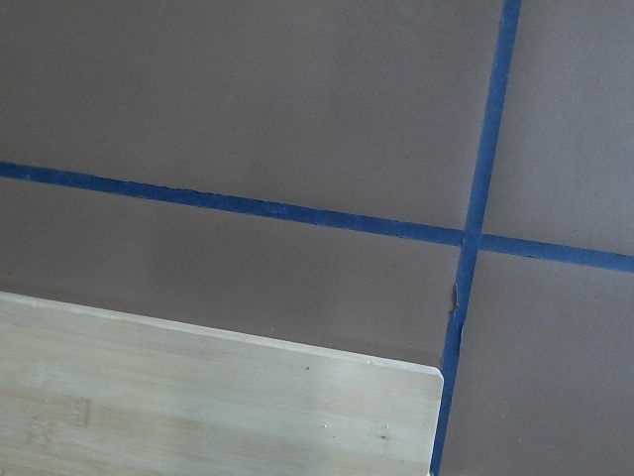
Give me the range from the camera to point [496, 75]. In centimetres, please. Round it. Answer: 28 centimeters.
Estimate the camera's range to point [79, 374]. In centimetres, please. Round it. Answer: 29 centimeters.
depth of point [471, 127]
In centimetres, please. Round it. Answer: 28 centimeters.
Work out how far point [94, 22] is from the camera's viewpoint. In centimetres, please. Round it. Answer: 29 centimeters.
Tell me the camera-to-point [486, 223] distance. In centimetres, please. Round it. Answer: 28 centimeters.
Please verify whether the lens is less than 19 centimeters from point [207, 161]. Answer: No.
